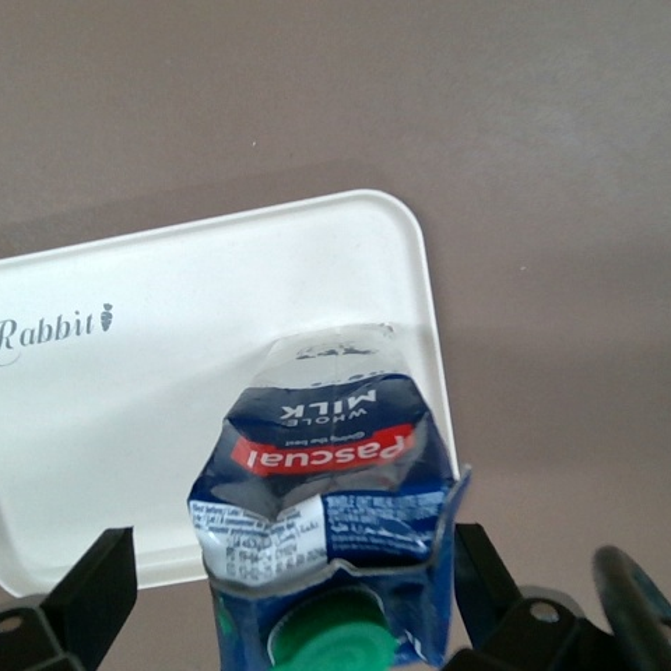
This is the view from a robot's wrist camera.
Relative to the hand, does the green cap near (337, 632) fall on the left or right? right
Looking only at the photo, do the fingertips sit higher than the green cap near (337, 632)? yes
